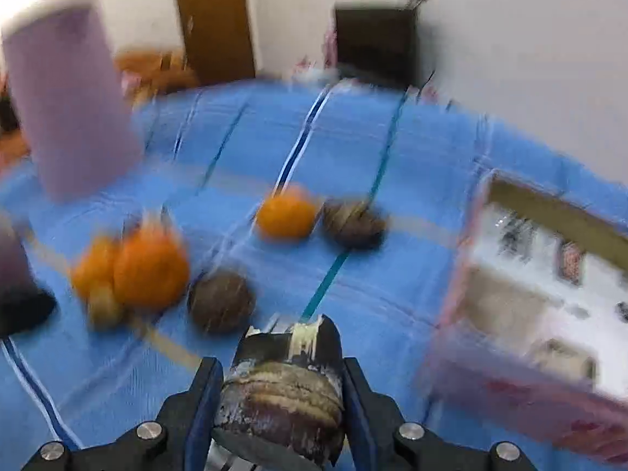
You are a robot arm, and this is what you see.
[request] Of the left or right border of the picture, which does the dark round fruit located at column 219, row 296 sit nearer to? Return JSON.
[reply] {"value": "left"}
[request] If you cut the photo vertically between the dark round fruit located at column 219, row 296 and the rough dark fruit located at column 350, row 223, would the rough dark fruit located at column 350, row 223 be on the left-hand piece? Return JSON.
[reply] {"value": "no"}
